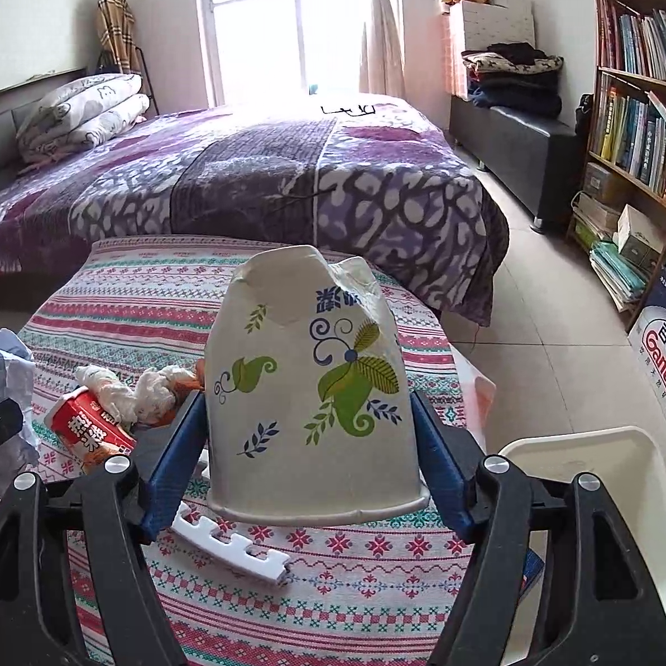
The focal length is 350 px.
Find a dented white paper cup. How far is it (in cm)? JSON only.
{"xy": [304, 382], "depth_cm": 9.4}
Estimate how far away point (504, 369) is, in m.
0.624
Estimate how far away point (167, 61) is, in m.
1.995
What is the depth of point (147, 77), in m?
2.059
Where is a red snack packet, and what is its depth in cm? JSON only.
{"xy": [89, 432], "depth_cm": 20.8}
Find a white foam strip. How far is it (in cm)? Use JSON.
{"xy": [231, 549], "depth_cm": 19.1}
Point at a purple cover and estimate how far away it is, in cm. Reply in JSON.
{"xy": [254, 181], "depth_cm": 53.5}
